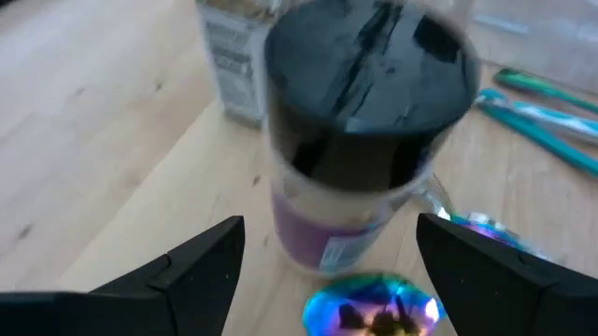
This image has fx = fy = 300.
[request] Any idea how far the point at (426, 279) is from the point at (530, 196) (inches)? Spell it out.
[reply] three inches
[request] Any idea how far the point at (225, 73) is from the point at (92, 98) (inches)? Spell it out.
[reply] four inches
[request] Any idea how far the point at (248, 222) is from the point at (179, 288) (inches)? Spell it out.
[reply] four inches
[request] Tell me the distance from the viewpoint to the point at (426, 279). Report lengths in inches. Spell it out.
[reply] six inches
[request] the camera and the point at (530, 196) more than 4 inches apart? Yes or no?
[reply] yes
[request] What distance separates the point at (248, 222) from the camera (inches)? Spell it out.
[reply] six inches
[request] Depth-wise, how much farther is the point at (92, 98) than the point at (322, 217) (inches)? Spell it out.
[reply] five inches
